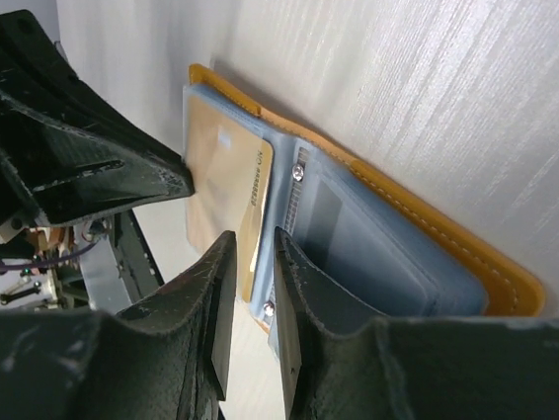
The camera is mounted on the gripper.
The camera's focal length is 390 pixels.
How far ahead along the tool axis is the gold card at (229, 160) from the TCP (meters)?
0.030
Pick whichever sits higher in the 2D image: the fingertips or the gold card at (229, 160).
the gold card at (229, 160)
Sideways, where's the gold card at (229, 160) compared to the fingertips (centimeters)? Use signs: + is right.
-1.1
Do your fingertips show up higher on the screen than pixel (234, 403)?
yes
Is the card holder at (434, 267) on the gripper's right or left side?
right
